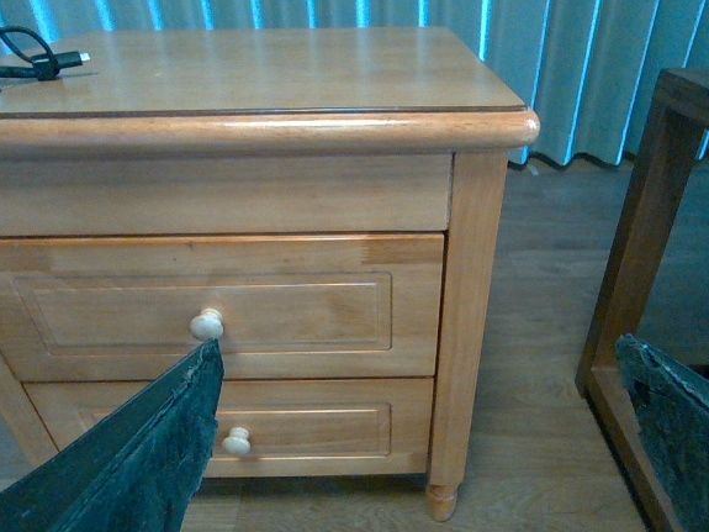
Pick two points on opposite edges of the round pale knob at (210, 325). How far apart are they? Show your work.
Physical span ~ 2.5 cm
Endpoints: (190, 325), (222, 325)
Apparent span = 222 - 190 = 32 px
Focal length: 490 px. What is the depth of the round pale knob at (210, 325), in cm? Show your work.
Distance = focal length * physical span / apparent span = 490 * 2.5 / 32 = 38.3 cm
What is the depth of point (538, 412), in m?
0.700
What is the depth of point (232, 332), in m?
0.408
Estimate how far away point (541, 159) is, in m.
1.447
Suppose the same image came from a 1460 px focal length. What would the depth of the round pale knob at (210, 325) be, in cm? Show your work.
Distance = focal length * physical span / apparent span = 1460 * 2.5 / 32 = 114.1 cm
